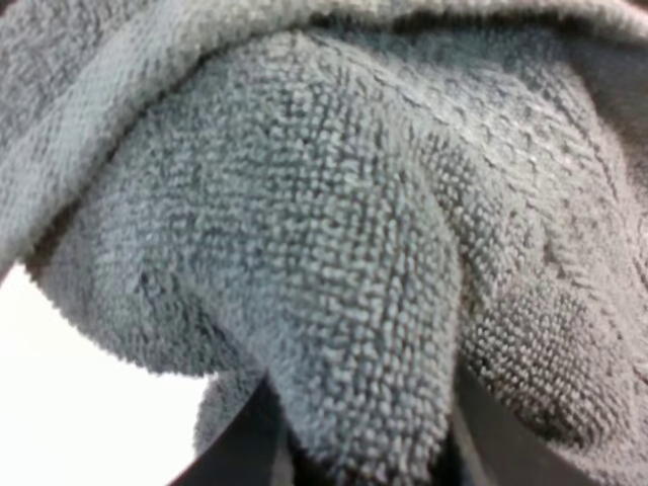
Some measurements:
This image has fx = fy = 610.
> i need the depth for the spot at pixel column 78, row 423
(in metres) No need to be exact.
~0.44 m
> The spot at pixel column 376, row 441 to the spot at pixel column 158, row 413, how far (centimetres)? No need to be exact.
~38 cm
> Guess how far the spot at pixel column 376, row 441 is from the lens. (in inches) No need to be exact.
~4 in
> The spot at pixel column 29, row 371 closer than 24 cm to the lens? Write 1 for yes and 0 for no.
0
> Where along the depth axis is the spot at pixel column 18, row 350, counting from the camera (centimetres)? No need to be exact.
~49 cm
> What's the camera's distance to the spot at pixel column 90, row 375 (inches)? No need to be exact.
~18 in
